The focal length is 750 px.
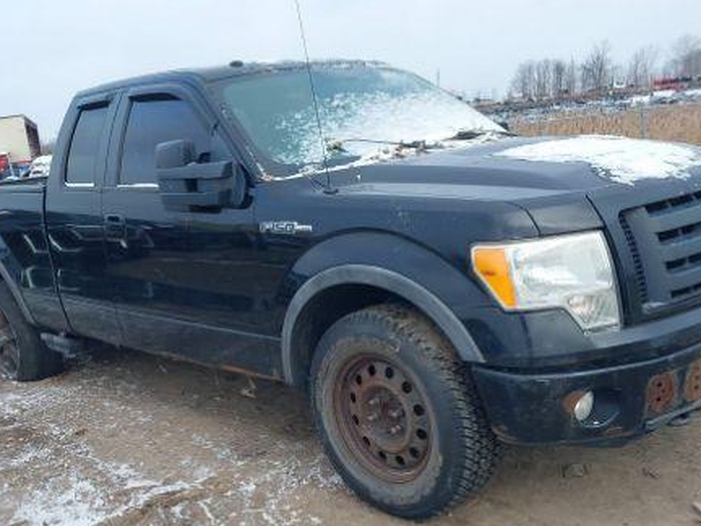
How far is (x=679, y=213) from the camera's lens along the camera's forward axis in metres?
2.91

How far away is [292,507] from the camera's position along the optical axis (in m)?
3.36

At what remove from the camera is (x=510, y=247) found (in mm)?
2670

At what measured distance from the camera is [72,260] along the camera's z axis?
4.71 metres

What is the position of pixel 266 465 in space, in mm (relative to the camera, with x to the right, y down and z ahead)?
(-430, 1039, 3810)

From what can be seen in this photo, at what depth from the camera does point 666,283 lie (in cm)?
279

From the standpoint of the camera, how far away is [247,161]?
11.9 feet

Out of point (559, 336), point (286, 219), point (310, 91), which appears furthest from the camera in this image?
point (310, 91)

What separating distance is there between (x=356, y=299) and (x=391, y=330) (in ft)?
1.34

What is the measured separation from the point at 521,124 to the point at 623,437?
20129mm

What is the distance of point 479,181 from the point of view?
10.1 ft

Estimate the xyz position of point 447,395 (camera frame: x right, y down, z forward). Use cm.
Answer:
(37, 51, 286)

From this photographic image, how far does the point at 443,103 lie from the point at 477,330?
228cm

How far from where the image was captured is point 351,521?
10.5 feet

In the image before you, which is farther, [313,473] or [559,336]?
[313,473]

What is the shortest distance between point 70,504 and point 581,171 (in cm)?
280

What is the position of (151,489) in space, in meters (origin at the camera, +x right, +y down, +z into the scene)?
(-0.98, 1.12, 3.64)

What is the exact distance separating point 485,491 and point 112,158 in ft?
9.28

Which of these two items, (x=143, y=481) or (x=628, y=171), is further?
(x=143, y=481)

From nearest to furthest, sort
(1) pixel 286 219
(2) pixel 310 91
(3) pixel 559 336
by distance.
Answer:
(3) pixel 559 336 → (1) pixel 286 219 → (2) pixel 310 91

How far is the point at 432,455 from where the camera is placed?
2976 millimetres

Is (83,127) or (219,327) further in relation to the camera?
(83,127)

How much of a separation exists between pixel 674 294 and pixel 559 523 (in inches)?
41.0
